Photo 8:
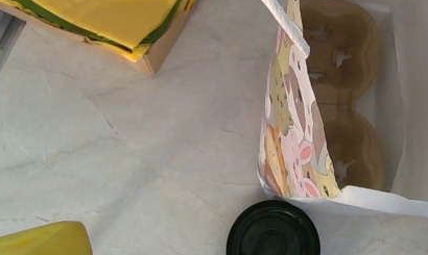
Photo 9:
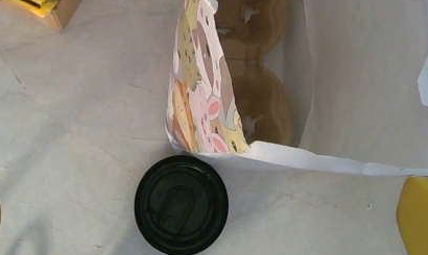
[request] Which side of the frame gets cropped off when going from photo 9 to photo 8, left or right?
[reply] Right.
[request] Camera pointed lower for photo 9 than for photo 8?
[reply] Yes.
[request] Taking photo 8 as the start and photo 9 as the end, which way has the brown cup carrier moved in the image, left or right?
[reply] Left.
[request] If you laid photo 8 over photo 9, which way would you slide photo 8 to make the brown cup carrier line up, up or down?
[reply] Up.
